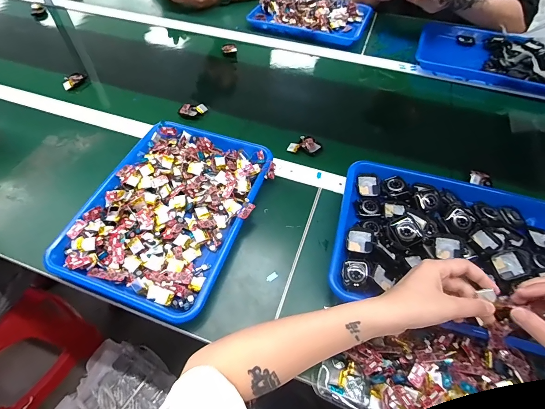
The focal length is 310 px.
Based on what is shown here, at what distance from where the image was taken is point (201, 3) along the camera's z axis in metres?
0.921

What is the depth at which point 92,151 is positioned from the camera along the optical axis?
0.582 m

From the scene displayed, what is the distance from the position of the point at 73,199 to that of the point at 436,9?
2.930 ft

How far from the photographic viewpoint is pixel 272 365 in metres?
0.327

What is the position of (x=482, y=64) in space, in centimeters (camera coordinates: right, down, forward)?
(46.0, -30.8, 69.2)

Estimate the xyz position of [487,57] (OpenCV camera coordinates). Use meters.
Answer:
(0.478, -0.328, 0.703)

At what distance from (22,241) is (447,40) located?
0.996 meters

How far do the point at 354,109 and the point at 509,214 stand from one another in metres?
0.720

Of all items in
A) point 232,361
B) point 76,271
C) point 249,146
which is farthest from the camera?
point 249,146

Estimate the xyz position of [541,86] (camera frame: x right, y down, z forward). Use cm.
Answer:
(52.6, -23.1, 62.1)

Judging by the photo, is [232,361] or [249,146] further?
[249,146]

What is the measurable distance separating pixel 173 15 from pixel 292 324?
1.046 meters

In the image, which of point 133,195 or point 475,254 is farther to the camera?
point 133,195

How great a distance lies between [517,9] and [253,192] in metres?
0.729

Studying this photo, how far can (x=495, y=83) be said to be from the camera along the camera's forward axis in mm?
662

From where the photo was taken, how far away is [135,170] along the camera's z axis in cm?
50.6

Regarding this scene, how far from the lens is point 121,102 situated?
2.241 ft

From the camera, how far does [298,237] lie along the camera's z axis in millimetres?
483

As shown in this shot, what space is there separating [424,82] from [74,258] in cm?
80.0

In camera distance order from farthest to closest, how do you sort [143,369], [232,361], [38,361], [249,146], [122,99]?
[38,361]
[143,369]
[122,99]
[249,146]
[232,361]

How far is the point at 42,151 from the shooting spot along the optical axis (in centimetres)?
58.1

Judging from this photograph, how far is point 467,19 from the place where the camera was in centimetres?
74.9

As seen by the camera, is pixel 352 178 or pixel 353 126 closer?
pixel 352 178
